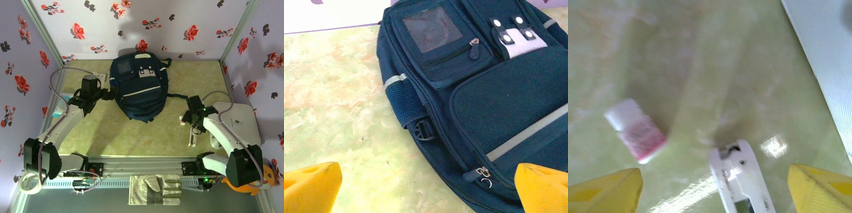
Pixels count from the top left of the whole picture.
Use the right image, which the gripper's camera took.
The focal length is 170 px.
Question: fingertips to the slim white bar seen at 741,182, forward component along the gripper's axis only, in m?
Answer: around 0.029 metres

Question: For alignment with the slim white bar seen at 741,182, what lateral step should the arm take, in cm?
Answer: 2.2 centimetres right

